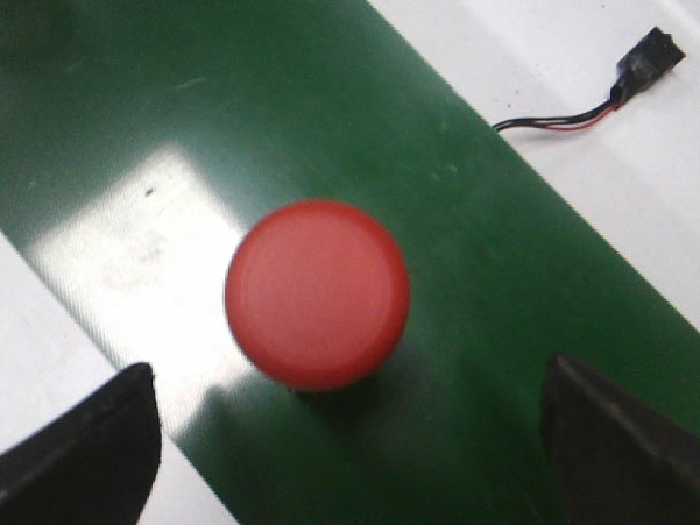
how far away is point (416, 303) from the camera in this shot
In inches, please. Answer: 7.6 in
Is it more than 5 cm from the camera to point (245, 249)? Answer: yep
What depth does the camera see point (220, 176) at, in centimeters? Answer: 19.7 cm
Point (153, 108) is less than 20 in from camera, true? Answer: yep
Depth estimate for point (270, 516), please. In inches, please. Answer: 7.0 in
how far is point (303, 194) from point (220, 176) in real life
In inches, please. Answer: 1.1 in
